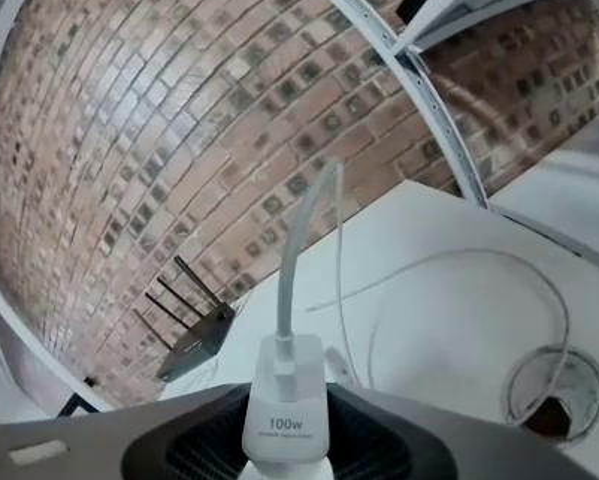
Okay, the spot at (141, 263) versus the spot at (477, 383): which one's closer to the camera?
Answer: spot at (477, 383)
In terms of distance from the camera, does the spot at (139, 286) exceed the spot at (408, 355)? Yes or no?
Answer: yes
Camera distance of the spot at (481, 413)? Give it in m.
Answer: 0.093
